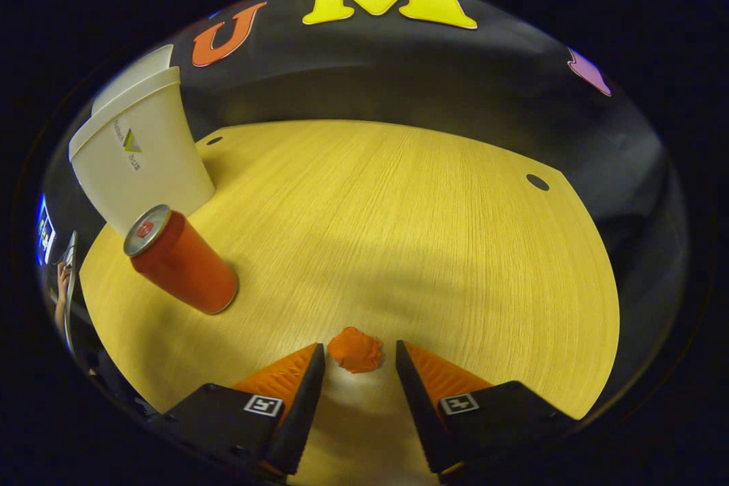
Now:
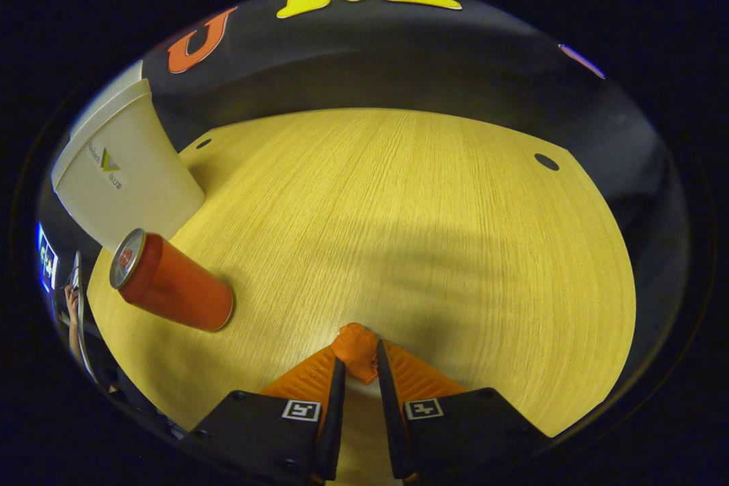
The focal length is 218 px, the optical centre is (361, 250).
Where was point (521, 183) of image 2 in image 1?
[510, 201]
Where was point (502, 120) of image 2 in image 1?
[499, 142]
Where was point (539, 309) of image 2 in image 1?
[519, 311]
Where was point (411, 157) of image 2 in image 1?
[411, 171]
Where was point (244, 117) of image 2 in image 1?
[256, 118]
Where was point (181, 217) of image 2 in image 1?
[192, 205]
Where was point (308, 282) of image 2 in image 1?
[310, 273]
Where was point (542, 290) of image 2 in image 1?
[523, 294]
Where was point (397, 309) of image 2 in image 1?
[388, 302]
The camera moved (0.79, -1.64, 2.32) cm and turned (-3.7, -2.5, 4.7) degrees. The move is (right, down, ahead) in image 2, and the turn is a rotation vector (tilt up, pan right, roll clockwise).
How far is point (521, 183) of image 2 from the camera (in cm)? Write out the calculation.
Same point in image 1: (510, 201)
Lens distortion: too large to triangulate
Estimated depth ~ 23.9 cm
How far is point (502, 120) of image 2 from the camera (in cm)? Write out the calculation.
Same point in image 1: (499, 142)
Lens distortion: too large to triangulate
Estimated depth ~ 32.8 cm
